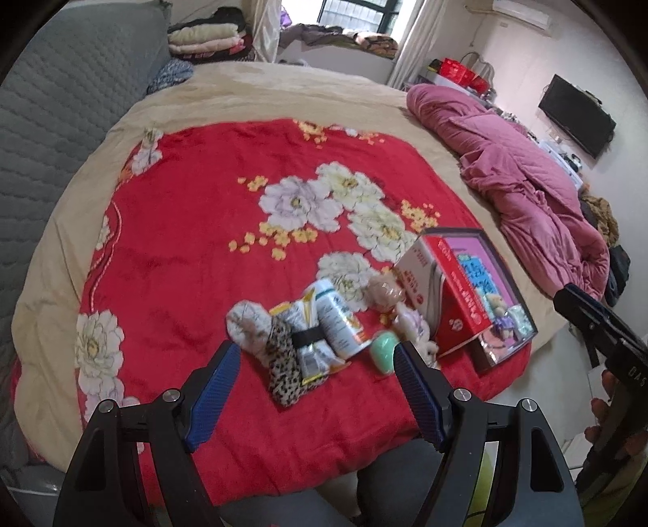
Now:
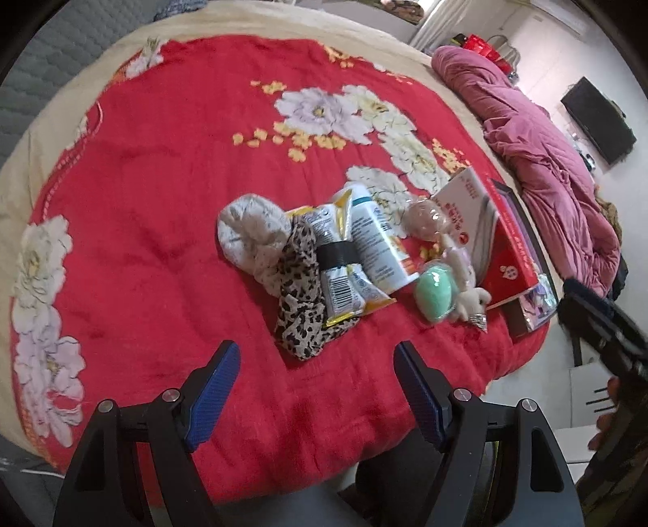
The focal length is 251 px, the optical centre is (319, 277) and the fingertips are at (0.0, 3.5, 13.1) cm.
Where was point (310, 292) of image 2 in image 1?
[287, 366]
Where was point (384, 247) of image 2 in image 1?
[341, 326]
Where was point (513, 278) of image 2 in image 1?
[460, 329]
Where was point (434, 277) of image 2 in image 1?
[382, 342]
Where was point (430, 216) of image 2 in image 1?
[384, 291]
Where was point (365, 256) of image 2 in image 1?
[329, 334]
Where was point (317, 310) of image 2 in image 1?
[293, 375]
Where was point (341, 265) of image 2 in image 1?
[309, 343]
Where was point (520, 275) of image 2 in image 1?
[466, 326]
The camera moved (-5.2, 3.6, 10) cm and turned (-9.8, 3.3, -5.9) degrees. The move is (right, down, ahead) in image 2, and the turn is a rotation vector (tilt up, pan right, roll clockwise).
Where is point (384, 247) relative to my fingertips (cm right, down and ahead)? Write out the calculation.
In image 1: (341, 326)
Lens distortion: small
With the camera's turn undone = (341, 326) rotated by (9.8, -3.3, 5.9) degrees = (323, 284)
Disparity in x = 323 - 384 = -61 px
Pixels from centre = 323 - 319 = 4 px
Depth = (focal length · move right - pixels from centre · move ahead) / disparity = (251 · (-5.2) - 4 · 10) / (-61) = (-1305.2 - 40) / (-61) = -1345.2 / (-61) = 22.1 cm
Right of the camera ≈ 5.9 cm
Down from the camera ≈ -2.7 cm
Offset = (right, down, depth) - fingertips = (5.9, -2.7, 22.1) - (0.0, 3.5, 13.1) = (5.9, -6.2, 9.0) cm
Between the fingers? no
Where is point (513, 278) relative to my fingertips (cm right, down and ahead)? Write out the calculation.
In image 1: (460, 329)
Lens distortion: too large to triangulate
Depth by eye ≈ 22.9 cm
Right of the camera ≈ 22.8 cm
Down from the camera ≈ 0.1 cm
Offset = (right, down, depth) - fingertips = (22.8, 0.1, 22.9) - (0.0, 3.5, 13.1) = (22.8, -3.4, 9.8) cm
Between the fingers? no
